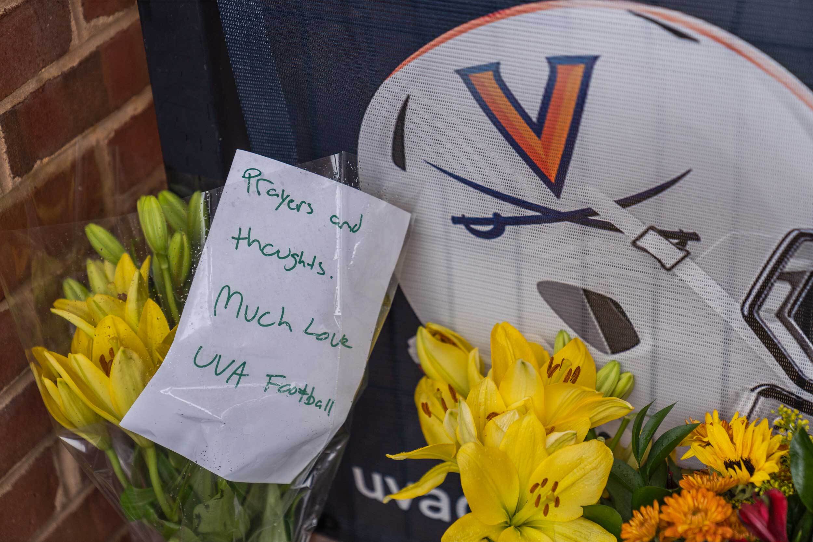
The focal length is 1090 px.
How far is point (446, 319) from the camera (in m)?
0.899
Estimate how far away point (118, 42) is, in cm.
90.9
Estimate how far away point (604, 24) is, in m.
0.748
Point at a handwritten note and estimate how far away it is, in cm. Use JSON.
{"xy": [272, 324], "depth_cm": 78.3}
